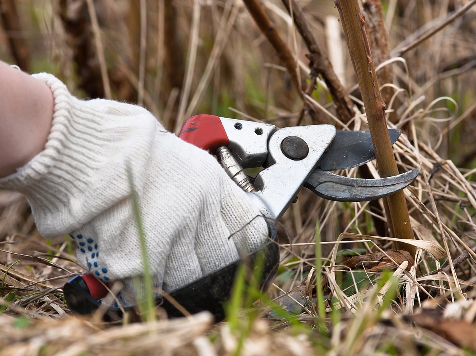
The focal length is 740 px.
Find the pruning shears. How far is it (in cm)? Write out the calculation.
Location: (265, 188)
Opposite edges: (77, 312), (396, 129)
Size in pixels = √((396 − 77)² + (312 − 129)²) = 368 px
True size ≈ 19.5 cm
Distance from the camera = focal length × true size ÷ size in pixels = 740 × 19.5 ÷ 368 = 39.2 cm
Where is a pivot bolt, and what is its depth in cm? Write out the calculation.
Location: (294, 148)
Opposite edges: (281, 142), (307, 154)
Size in pixels = √((307 − 281)² + (154 − 142)²) = 29 px
True size ≈ 1.5 cm
Distance from the camera = focal length × true size ÷ size in pixels = 740 × 1.5 ÷ 29 = 38.3 cm
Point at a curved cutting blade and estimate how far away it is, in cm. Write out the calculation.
Location: (356, 185)
Opposite edges: (305, 186), (412, 180)
Size in pixels = √((412 − 305)² + (186 − 180)²) = 107 px
True size ≈ 5.6 cm
Distance from the camera = focal length × true size ÷ size in pixels = 740 × 5.6 ÷ 107 = 38.7 cm
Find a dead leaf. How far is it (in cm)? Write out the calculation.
Location: (380, 260)
Opposite edges: (343, 264), (412, 258)
Size in pixels = √((412 − 343)² + (264 − 258)²) = 69 px
True size ≈ 3.9 cm
Distance from the camera = focal length × true size ÷ size in pixels = 740 × 3.9 ÷ 69 = 41.8 cm
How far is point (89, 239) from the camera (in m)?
0.35
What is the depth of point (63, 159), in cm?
33.9
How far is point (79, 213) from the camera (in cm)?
33.9
